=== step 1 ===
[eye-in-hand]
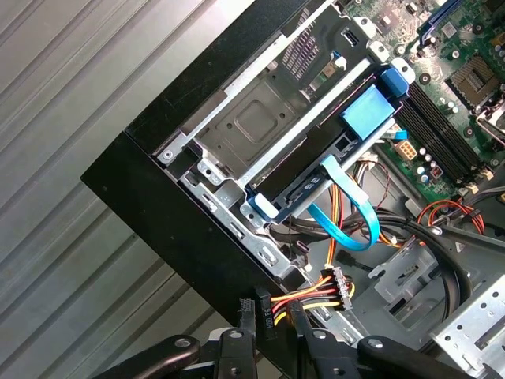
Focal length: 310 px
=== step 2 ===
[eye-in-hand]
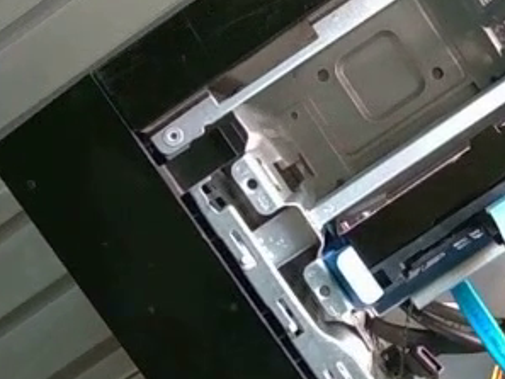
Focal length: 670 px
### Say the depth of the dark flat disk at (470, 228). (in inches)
7.3 in

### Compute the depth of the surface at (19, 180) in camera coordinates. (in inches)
7.1 in

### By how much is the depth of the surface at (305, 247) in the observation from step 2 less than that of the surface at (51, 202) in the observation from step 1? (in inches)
5.6 in

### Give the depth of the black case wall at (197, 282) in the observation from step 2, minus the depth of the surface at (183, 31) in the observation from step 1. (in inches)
-5.9 in

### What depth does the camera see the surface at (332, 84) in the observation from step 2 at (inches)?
13.2 in

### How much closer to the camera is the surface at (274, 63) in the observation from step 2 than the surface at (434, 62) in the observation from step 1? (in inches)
5.7 in

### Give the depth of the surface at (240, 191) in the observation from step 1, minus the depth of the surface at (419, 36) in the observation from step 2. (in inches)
-5.5 in

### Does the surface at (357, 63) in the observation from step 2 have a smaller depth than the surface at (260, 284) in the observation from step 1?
no

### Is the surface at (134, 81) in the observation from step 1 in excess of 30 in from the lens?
no

